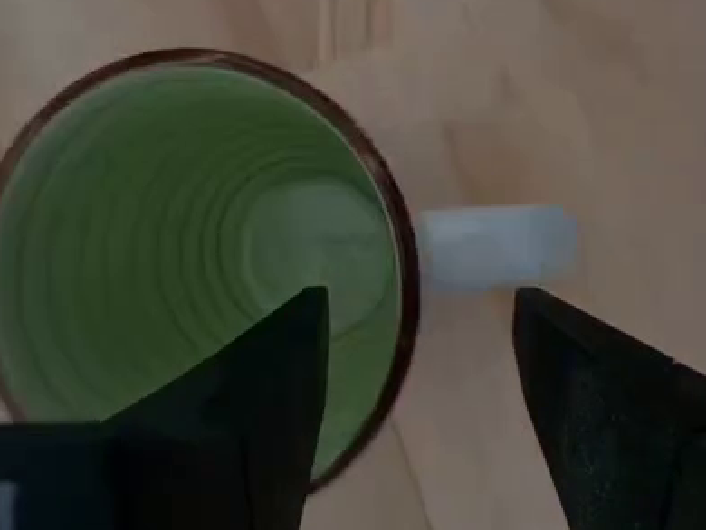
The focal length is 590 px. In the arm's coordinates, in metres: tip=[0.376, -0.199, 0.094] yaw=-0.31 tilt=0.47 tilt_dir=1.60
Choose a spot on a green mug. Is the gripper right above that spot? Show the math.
Green mug: at (196, 196)
Where the gripper would land: (456, 298)
Offset right in the picture: about -0.073 m
Offset up in the picture: about 0.032 m
Picture right, in the arm's axes = (cos(yaw), sin(yaw)) = (cos(-0.31), sin(-0.31)) = (0.952, -0.305)
Picture up, in the arm's axes = (-sin(yaw), cos(yaw)) = (0.305, 0.952)
Move = offset right * picture right + offset up * picture up = -0.073 * (0.952, -0.305) + 0.032 * (0.305, 0.952) = (-0.060, 0.053) m
New position = tip + move = (0.376, -0.199) + (-0.060, 0.053) = (0.316, -0.146) m
Length of the move = sqrt((-0.060)^2 + 0.053^2) = 0.080 m
Lined up (within 0.02 m)? 0.080 >= 0.02, so no
